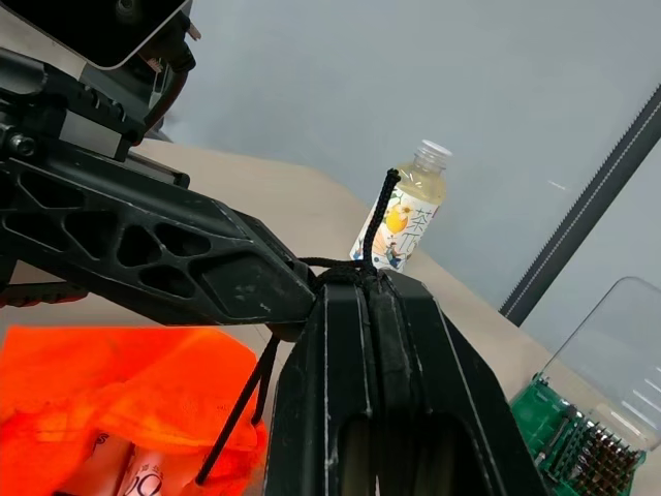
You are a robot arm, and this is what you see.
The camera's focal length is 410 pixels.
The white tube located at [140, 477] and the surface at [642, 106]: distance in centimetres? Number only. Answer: 85.5
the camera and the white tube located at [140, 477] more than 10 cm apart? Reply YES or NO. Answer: YES
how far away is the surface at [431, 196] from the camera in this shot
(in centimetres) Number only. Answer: 44.9
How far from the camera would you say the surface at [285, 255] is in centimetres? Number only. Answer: 9.1
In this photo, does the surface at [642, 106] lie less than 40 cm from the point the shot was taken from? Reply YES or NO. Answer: NO
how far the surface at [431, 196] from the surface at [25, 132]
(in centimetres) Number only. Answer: 40.7
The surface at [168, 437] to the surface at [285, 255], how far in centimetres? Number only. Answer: 15.4
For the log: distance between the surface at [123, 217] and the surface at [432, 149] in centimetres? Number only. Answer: 41.8
